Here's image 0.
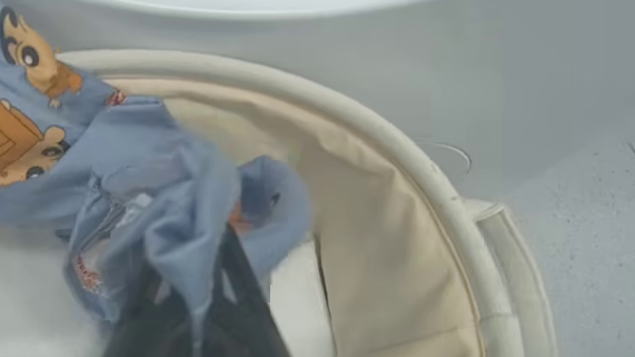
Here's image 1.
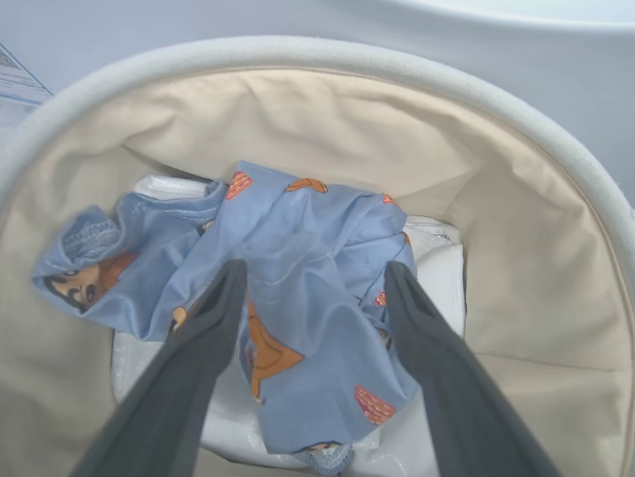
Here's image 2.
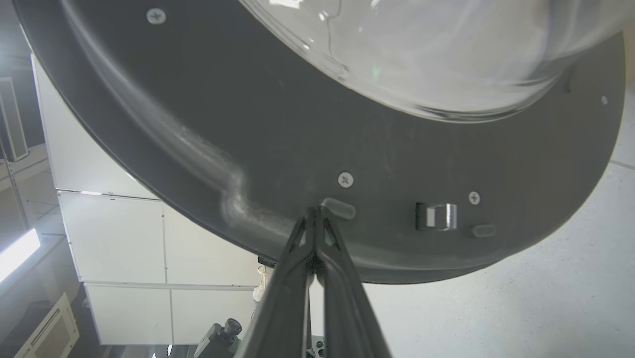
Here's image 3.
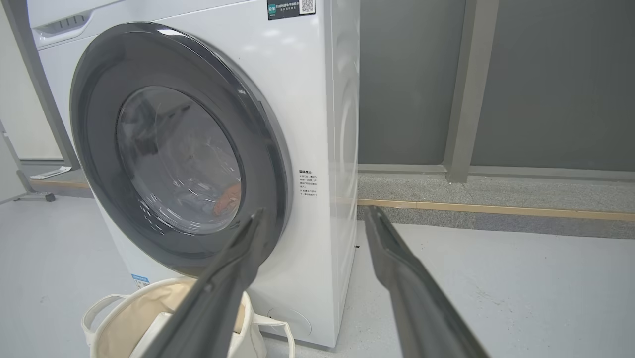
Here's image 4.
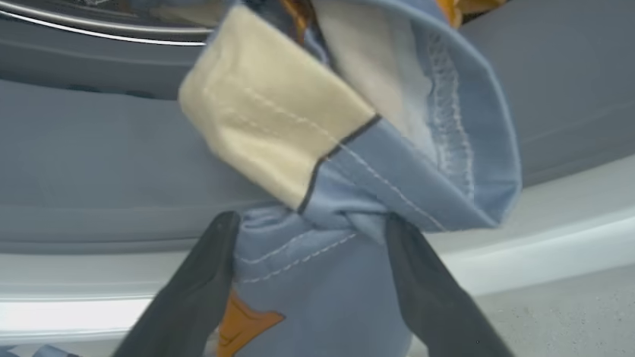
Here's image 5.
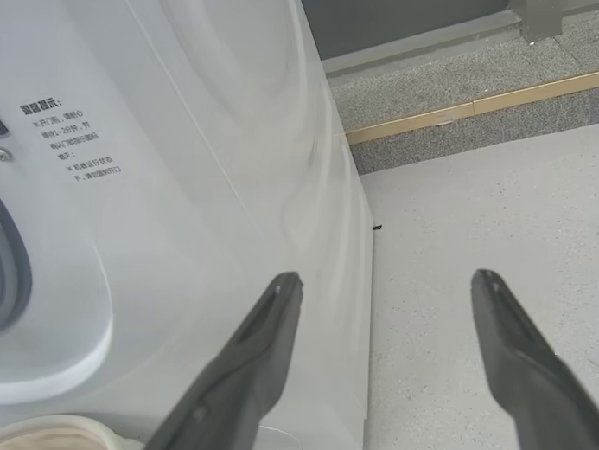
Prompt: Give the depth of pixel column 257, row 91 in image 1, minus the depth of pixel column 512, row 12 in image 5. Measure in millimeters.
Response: -761 millimeters

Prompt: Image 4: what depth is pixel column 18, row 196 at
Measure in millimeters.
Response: 105 millimeters

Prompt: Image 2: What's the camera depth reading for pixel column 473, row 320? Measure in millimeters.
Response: 507 millimeters

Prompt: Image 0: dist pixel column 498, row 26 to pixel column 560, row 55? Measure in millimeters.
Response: 45 millimeters

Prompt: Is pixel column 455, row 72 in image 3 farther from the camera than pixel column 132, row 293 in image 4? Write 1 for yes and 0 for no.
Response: 1

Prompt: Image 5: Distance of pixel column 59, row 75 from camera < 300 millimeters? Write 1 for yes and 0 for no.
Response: 1

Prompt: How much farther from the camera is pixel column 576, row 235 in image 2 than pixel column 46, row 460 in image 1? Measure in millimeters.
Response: 263 millimeters

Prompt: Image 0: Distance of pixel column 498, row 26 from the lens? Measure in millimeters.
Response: 271 millimeters

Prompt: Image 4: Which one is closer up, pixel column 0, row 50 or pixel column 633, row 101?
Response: pixel column 633, row 101

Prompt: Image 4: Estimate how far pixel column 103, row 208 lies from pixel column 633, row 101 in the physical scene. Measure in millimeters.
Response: 138 millimeters

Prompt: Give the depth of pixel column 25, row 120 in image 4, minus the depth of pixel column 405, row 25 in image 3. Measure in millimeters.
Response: -924 millimeters

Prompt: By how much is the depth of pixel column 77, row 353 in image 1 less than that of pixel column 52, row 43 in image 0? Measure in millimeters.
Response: 57 millimeters

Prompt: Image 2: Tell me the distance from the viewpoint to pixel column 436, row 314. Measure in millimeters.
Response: 464 millimeters

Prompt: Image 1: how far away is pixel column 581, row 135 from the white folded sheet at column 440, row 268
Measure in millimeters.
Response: 129 millimeters

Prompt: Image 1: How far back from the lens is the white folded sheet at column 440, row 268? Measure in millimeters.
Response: 271 millimeters

